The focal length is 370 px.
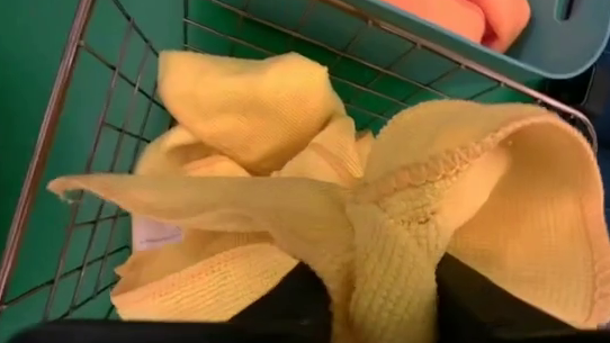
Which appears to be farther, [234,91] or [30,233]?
[30,233]

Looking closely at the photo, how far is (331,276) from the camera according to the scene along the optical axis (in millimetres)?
74

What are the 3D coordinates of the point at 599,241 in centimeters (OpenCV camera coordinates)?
(9.4, 2.2, 10.9)

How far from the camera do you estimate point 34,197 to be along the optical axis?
0.446 ft

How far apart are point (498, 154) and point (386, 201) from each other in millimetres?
45

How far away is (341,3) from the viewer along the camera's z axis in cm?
17.5

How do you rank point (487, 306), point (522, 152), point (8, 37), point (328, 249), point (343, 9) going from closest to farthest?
point (487, 306)
point (328, 249)
point (522, 152)
point (343, 9)
point (8, 37)

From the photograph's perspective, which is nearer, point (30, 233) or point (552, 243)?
point (552, 243)

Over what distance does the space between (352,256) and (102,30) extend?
25.9 cm

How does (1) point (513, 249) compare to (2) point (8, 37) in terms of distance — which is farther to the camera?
(2) point (8, 37)

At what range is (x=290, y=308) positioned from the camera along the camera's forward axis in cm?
6.2

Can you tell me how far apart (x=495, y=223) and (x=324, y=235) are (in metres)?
0.066

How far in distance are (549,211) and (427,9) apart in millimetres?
184

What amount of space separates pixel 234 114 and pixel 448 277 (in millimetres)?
151

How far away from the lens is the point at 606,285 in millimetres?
106

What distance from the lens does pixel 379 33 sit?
19.0 centimetres

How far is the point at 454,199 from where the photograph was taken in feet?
0.287

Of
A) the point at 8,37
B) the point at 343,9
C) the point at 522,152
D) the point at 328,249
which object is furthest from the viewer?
the point at 8,37

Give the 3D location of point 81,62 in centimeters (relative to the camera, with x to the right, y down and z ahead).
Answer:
(-15.0, -7.3, 25.7)

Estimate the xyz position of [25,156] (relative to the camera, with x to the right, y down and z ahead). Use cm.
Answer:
(-18.2, -0.9, 24.9)

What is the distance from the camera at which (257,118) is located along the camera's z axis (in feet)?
0.648

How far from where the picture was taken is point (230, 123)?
7.82 inches
